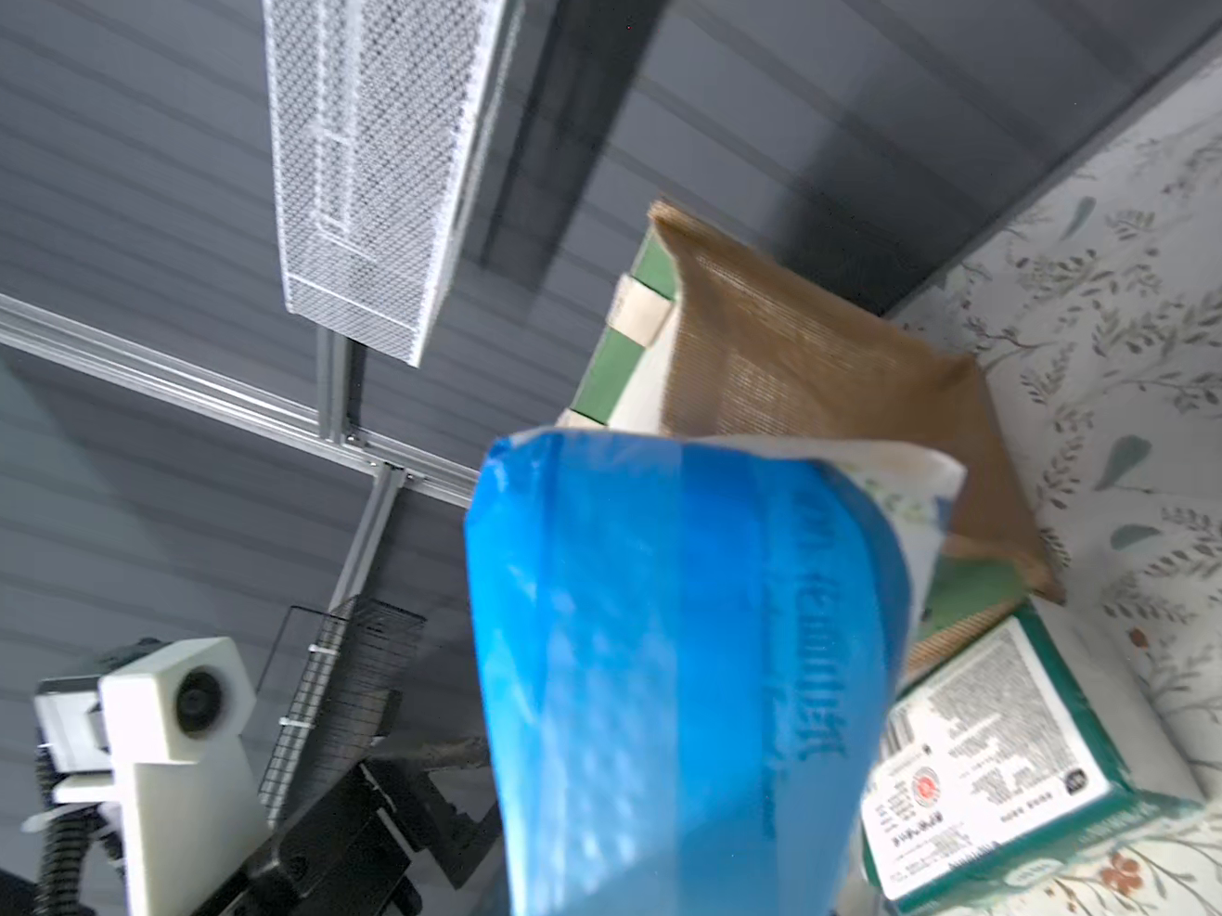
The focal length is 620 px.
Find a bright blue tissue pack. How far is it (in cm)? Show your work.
Position in the image: (697, 600)
Edge pixels: (494, 766), (870, 766)
Size in pixels = 870 − 494 = 376 px
Physical size ≈ 3.9 cm
Depth = focal length × physical size / size in pixels = 620 × 3.9 / 376 = 6.4 cm
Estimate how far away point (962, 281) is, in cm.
46.6
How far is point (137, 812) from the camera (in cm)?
17.8
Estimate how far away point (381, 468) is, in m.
0.918
